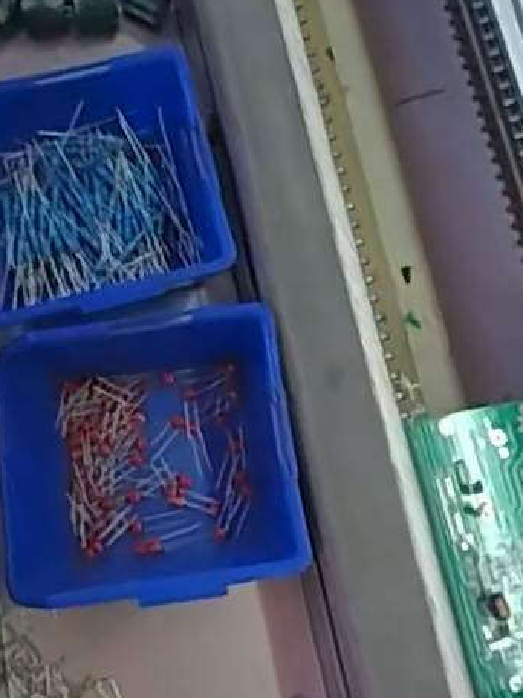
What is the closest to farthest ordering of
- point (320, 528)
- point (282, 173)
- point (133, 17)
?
1. point (320, 528)
2. point (282, 173)
3. point (133, 17)

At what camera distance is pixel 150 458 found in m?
0.443

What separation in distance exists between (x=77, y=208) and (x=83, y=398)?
0.326ft

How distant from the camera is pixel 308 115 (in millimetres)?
433

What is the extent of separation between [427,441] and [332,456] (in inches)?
1.96

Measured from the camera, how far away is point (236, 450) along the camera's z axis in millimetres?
449

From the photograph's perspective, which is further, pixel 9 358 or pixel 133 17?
pixel 133 17

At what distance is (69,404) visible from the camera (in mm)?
439

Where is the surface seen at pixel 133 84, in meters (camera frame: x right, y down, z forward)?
(-0.064, -0.133, 0.431)

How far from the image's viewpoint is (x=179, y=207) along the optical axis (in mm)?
458

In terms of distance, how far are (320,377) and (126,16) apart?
9.84 inches

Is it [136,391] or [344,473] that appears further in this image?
[136,391]

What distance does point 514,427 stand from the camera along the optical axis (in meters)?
0.418

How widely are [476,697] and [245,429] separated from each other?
0.513ft

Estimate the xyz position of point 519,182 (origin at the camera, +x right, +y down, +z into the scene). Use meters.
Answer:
(0.132, -0.086, 0.462)

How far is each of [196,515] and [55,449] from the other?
0.077 meters

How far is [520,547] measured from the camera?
40.8 centimetres

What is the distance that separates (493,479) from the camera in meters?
0.414

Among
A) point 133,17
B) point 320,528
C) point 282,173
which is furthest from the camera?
point 133,17

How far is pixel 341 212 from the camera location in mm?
426

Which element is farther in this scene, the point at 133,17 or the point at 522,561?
the point at 133,17

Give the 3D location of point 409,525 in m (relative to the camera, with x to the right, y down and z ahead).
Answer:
(0.063, 0.075, 0.390)
